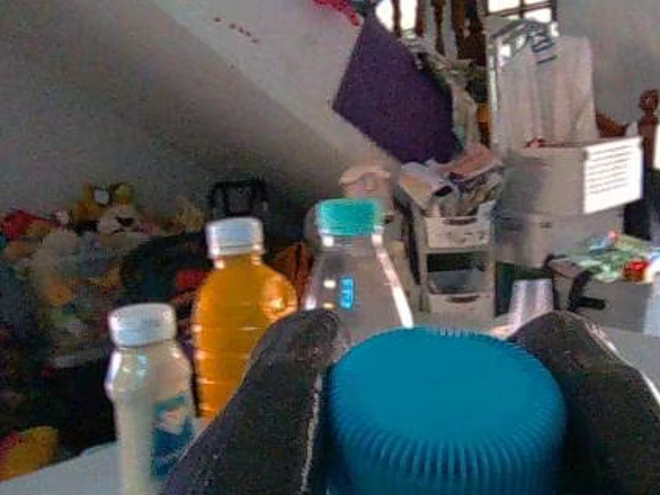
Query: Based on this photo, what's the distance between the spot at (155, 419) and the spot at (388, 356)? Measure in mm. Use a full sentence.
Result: From the spot at (155, 419) to the spot at (388, 356) it is 374 millimeters.
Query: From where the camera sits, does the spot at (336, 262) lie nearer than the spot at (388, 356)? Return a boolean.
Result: False
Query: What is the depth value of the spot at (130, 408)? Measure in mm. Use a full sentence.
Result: The picture puts the spot at (130, 408) at a depth of 417 millimeters.
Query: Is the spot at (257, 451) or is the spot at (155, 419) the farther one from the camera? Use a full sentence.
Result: Between the spot at (257, 451) and the spot at (155, 419), the one lying at greater depth is the spot at (155, 419).
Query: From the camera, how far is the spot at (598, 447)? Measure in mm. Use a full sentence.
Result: From the lens, the spot at (598, 447) is about 64 millimeters away.
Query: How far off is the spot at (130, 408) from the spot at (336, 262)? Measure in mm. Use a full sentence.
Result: As the crow flies, the spot at (336, 262) to the spot at (130, 408) is 197 millimeters.
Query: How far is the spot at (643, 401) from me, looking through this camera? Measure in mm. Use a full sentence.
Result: Judging by eye, the spot at (643, 401) is 68 millimeters from the camera.
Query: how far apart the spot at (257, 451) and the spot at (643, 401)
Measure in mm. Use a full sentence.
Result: The spot at (257, 451) and the spot at (643, 401) sit about 43 millimeters from each other.
